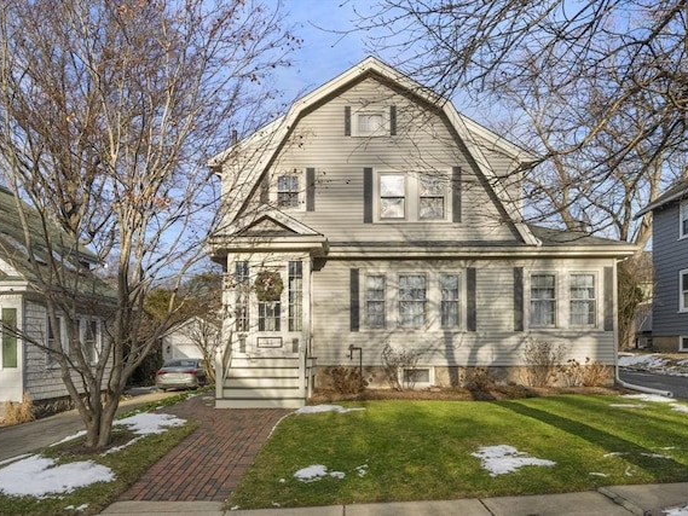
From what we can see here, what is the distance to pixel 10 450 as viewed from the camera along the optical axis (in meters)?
10.4

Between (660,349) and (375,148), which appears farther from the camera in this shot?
(660,349)

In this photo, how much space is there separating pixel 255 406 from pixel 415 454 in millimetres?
5394

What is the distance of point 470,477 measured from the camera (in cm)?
624

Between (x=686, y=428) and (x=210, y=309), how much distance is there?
7.45m

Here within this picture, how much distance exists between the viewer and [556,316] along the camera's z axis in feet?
45.9

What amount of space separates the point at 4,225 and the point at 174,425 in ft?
25.7

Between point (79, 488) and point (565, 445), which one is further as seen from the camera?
point (565, 445)

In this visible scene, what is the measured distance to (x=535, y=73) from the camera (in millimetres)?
5324

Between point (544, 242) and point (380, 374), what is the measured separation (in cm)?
501

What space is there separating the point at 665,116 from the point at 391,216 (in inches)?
373

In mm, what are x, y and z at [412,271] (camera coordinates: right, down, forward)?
(1675, 322, 14088)

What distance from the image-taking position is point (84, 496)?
597 cm

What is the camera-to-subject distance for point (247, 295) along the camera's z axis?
1187cm

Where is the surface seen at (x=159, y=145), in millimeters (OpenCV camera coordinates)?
(-2480, -1509, 7831)

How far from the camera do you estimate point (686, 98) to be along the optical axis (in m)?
4.84

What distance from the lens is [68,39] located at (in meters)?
7.67

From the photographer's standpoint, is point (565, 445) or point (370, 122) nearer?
point (565, 445)

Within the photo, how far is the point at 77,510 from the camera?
560 cm

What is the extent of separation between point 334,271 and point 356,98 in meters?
4.45

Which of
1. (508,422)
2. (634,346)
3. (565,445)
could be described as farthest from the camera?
(634,346)

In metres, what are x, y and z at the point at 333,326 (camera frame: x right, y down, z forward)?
(-0.26, 1.66, 13.99)

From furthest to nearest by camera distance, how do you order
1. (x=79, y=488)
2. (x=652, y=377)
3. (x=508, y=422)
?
(x=652, y=377) → (x=508, y=422) → (x=79, y=488)
